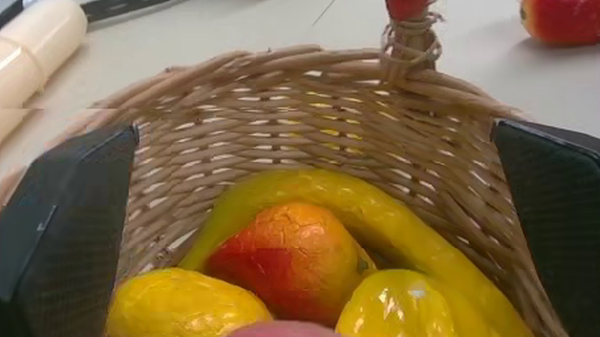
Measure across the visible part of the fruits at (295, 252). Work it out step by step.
Actual size ≈ 4.4 cm
Endpoints: (264, 302), (323, 209)
Apparent size = sqrt((323 - 264)^2 + (302 - 209)^2) = 110 px
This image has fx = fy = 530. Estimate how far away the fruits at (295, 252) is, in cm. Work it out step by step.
Depth = focal length * actual size / apparent size = 530 * 4.4 / 110 = 21.2 cm
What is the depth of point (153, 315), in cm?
18.8
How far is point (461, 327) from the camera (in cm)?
17.1
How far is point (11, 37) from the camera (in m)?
0.439
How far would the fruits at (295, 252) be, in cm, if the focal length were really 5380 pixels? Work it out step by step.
Depth = focal length * actual size / apparent size = 5380 * 4.4 / 110 = 215.2 cm
